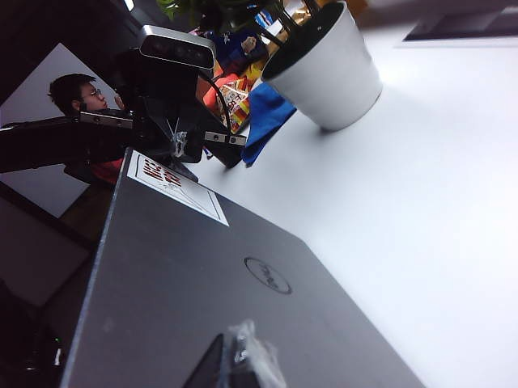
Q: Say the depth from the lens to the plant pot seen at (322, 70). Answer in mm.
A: 503
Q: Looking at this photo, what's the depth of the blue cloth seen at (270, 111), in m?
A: 0.85
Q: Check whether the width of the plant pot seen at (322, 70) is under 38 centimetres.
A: Yes.
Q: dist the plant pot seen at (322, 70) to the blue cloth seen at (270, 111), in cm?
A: 36
